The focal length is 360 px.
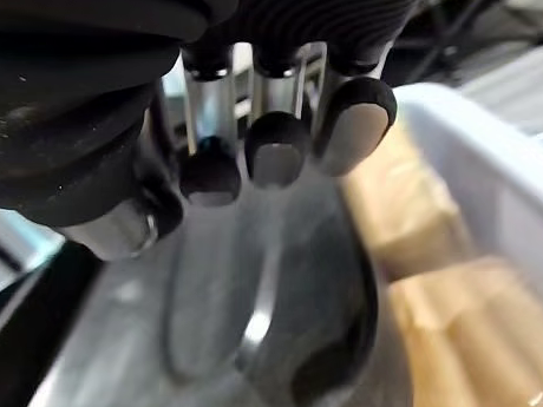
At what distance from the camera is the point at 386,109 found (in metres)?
0.102

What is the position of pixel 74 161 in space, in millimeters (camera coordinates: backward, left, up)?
(-77, 45, 10)

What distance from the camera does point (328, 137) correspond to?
4.36 inches

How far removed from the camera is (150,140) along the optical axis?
102 millimetres

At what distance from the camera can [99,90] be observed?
66 millimetres

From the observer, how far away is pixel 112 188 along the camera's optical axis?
0.088 meters

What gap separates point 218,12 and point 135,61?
1.9 cm

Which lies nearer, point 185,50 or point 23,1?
point 23,1

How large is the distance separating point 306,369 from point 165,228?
6.3cm

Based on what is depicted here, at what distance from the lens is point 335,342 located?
118mm

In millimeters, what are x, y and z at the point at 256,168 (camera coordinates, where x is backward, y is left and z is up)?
(-109, 4, 11)

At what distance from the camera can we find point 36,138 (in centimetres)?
6.6

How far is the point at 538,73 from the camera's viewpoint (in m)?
1.069

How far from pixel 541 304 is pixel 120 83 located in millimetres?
152

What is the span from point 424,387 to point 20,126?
115 mm

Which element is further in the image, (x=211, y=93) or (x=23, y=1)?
(x=211, y=93)

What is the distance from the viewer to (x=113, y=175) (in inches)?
3.39

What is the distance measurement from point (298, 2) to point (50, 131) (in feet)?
0.190

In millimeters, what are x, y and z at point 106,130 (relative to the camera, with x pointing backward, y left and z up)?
(-76, 37, 16)

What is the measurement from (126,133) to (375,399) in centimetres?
7.8
